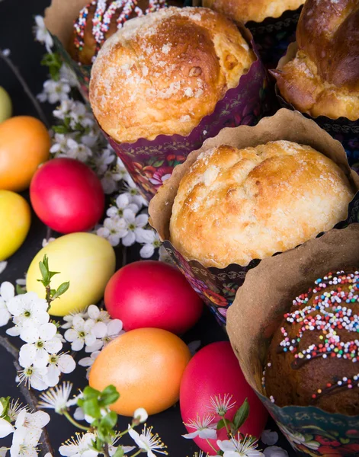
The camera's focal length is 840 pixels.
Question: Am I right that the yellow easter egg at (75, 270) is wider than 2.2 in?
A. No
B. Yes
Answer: A

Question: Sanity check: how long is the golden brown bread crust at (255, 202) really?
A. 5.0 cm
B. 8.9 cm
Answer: B

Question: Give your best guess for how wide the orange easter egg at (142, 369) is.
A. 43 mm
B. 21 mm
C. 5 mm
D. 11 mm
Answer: A

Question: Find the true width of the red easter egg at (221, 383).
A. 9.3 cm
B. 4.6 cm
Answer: B

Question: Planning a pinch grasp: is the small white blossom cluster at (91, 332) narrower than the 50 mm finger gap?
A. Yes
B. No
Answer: A

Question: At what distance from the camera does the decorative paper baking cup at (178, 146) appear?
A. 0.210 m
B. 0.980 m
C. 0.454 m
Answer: C

